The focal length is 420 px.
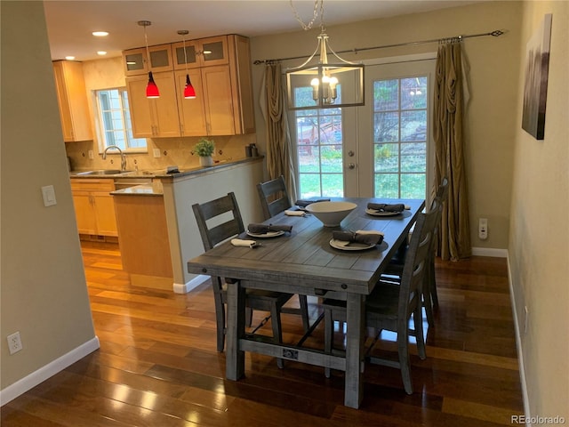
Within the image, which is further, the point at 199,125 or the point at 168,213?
the point at 199,125

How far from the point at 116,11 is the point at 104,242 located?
330cm

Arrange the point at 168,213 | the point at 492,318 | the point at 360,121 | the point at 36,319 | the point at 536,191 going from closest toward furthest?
the point at 536,191
the point at 36,319
the point at 492,318
the point at 168,213
the point at 360,121

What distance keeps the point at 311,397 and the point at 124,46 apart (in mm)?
4642

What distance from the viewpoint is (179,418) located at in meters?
2.20

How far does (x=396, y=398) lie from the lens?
7.41ft

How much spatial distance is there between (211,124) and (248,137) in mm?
493

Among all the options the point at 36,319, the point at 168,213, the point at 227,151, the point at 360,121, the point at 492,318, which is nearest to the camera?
the point at 36,319

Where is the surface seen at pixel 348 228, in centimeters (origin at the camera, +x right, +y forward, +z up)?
(42, 278, -10)

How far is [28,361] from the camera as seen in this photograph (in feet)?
8.33

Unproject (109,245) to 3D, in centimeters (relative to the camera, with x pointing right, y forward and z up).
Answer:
(-238, 576, -44)

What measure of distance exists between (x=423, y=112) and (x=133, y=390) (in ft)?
11.9

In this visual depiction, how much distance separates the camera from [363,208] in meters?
3.29

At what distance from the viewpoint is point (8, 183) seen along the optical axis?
7.80 ft

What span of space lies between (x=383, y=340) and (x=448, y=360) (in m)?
0.44

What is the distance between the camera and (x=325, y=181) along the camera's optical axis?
4992mm

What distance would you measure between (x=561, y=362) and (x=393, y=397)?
1146mm

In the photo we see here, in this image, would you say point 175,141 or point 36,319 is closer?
point 36,319

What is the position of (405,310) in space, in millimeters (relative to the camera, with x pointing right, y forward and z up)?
(633, 2205, -507)

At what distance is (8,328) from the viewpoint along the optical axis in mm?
2412

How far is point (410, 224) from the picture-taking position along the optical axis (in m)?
2.79

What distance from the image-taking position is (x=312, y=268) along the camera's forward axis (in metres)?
2.08
